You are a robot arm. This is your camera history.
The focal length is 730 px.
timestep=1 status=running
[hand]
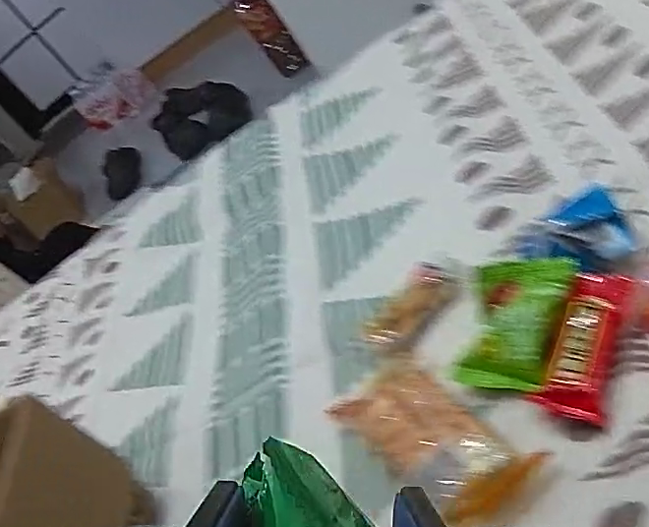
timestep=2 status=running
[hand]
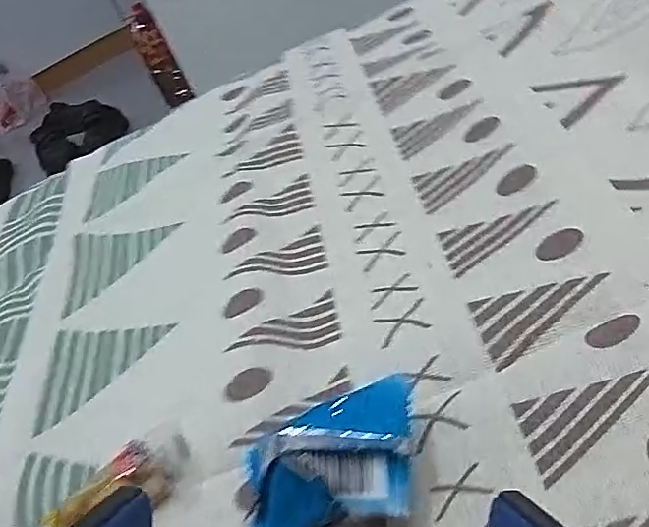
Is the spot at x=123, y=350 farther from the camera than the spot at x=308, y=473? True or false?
True.
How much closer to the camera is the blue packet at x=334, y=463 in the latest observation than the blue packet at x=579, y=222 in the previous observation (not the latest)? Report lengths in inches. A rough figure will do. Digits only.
4
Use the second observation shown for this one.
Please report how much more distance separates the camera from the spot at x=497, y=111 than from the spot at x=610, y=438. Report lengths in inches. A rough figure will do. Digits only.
6
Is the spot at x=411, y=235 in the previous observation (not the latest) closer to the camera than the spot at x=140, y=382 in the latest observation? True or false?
False.
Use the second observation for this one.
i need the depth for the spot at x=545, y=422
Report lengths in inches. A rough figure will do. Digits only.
8
